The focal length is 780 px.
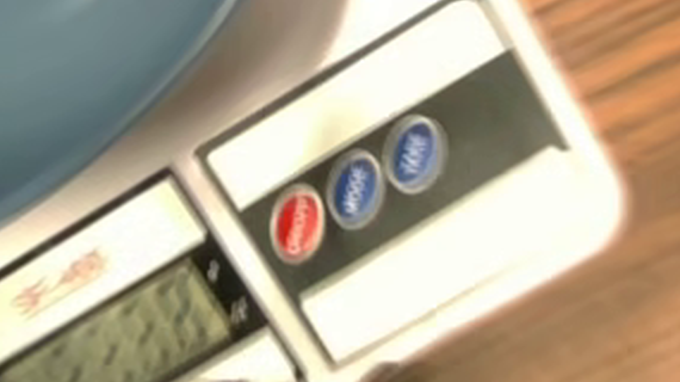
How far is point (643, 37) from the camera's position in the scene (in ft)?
0.575

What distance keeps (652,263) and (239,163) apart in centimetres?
9.7

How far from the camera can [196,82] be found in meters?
0.159

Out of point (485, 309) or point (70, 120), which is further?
point (485, 309)

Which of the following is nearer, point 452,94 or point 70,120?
point 70,120

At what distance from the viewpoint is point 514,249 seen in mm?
166

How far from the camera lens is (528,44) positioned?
158 mm

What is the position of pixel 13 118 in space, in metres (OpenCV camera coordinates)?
(-0.058, -0.013, 0.135)

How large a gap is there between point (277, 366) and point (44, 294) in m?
0.053

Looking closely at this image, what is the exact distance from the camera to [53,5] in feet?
0.469

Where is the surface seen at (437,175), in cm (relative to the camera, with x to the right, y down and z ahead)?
(2.0, -0.3, 16.3)

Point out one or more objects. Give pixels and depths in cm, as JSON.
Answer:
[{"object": "white scale", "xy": [371, 170], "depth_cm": 16.3}]

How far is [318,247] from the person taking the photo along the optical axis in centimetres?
16.6

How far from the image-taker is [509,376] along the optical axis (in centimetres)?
18.4

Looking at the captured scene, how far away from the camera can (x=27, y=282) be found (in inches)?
6.59

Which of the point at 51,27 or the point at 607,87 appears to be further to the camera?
the point at 607,87

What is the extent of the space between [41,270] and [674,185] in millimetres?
142
